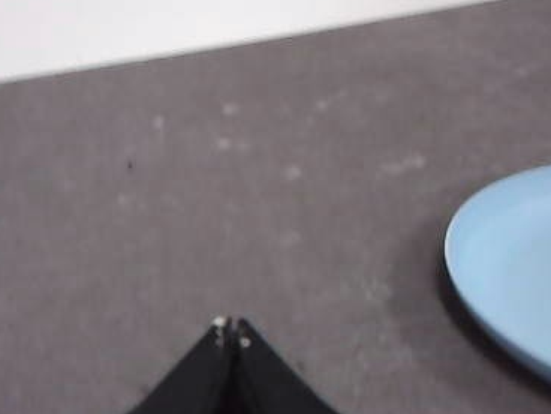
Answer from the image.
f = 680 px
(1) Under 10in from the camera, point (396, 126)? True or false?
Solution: False
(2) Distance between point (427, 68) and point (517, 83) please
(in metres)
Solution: 0.086m
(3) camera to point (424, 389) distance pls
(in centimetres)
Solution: 30.6cm
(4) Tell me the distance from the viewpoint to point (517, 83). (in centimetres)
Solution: 60.1cm
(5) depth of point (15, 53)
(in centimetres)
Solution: 73.0cm
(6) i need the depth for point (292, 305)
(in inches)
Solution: 14.3in
